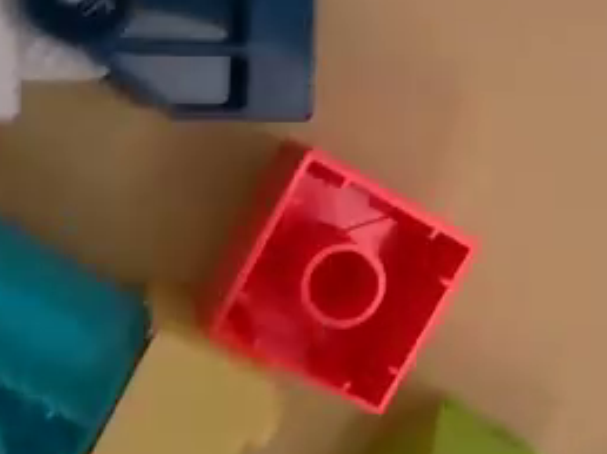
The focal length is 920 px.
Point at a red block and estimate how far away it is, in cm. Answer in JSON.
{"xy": [342, 281], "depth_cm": 15.2}
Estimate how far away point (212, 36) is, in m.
0.124
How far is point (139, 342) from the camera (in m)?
0.143
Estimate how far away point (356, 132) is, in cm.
16.0
